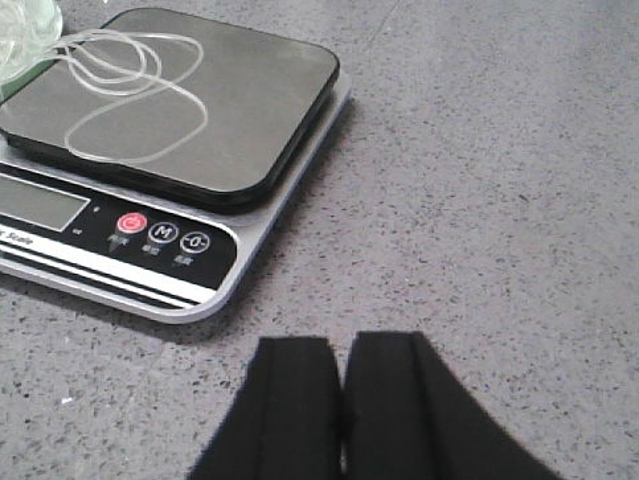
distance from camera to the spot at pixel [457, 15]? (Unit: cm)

Roughly 50.8 centimeters.

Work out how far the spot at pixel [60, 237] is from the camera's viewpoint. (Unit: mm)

271 millimeters.

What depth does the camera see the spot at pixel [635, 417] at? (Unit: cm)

Approximately 25.7 centimeters.

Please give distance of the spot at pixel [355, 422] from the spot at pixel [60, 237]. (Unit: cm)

Straight line: 21.5 centimeters.

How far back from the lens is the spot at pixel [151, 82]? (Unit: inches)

Roughly 13.0 inches from the viewpoint.

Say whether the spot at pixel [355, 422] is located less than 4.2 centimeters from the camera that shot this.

No.

